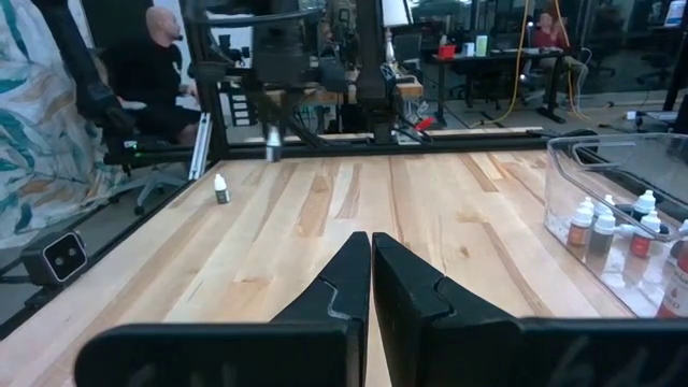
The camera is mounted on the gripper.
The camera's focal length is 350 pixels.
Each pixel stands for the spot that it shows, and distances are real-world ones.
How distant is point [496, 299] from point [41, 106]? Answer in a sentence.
It's about 2.209 m.

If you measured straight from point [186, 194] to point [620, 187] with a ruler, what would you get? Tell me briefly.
About 0.707 m.

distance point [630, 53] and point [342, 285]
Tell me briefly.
Looks like 4.610 m.

